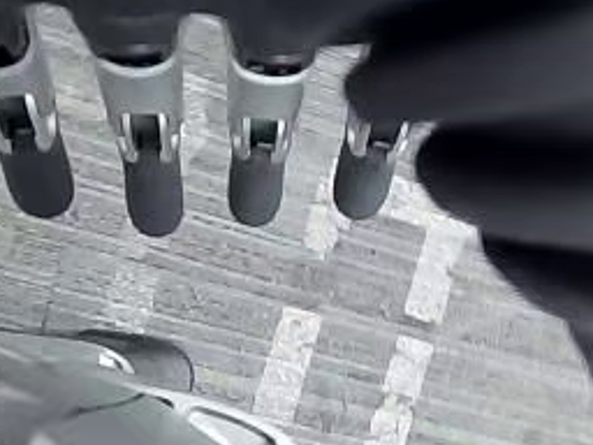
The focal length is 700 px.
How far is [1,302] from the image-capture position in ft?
1.966

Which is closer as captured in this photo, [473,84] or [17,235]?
[473,84]

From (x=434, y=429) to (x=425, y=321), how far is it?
0.353ft

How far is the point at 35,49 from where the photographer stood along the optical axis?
131 mm

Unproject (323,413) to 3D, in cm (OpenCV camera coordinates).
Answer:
(2.5, 18.1, 64.5)

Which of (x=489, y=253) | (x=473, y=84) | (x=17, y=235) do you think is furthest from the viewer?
(x=17, y=235)

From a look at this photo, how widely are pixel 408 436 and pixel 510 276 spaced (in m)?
0.623

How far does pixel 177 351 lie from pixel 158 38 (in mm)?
514

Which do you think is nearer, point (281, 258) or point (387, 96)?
point (387, 96)

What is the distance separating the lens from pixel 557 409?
68.7 centimetres

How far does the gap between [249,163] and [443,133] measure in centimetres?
10.5

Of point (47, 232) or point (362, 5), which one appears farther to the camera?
point (47, 232)

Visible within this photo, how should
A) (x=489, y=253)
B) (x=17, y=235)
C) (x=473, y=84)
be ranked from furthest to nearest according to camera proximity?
1. (x=17, y=235)
2. (x=489, y=253)
3. (x=473, y=84)

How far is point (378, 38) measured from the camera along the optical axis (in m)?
0.061

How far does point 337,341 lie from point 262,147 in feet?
1.682

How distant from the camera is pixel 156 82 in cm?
12.8

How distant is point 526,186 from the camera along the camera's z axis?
0.197ft

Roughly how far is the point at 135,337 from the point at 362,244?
0.225m

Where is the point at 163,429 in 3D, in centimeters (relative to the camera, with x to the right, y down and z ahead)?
(-2.5, 3.9, 12.8)

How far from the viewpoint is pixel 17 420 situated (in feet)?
0.461

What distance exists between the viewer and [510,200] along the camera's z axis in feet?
0.204

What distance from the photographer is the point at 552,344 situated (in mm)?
689

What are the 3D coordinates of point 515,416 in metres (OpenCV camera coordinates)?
(0.219, 0.194, 0.679)
